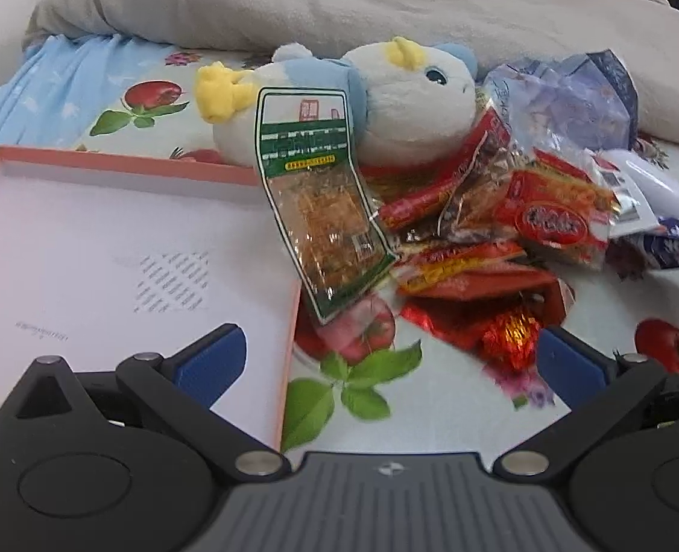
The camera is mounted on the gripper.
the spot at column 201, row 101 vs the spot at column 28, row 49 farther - the spot at column 28, row 49
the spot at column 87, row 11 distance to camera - 530 mm
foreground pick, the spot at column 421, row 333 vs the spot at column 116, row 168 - the spot at column 421, row 333
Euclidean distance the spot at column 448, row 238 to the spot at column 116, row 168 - 278 mm
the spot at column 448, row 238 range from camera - 332 mm
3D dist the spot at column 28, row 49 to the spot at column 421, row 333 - 816 mm
